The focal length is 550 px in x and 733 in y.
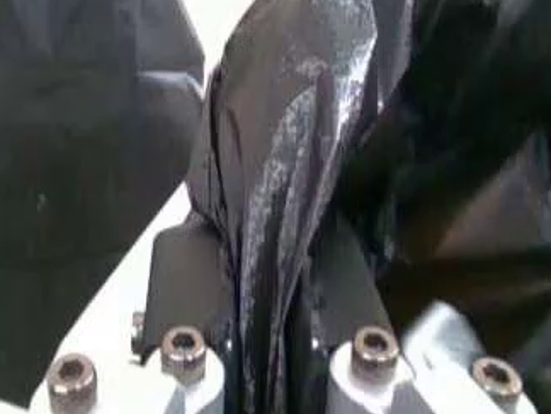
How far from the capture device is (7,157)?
354 mm

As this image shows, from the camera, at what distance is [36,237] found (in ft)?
1.26

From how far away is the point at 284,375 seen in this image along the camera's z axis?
0.10 meters

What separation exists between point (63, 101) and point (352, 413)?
33.5 centimetres

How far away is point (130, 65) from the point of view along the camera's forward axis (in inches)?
15.92

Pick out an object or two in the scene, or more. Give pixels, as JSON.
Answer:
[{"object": "black film", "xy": [301, 251]}]

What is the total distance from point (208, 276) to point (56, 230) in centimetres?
32.6

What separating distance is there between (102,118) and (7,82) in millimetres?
74

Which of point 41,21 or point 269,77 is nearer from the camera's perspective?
point 269,77

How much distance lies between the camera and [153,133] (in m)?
0.43

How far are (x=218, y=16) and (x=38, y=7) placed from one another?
0.17 metres

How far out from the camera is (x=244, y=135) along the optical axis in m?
0.11

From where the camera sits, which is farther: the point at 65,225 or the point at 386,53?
the point at 65,225

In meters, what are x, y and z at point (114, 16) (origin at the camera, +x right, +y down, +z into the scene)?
(-0.115, -0.102, 0.384)

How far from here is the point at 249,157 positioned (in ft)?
0.35

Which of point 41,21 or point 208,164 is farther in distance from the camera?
point 41,21

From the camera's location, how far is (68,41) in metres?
0.36

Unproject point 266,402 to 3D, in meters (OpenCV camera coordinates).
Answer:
(-0.002, 0.027, 0.102)
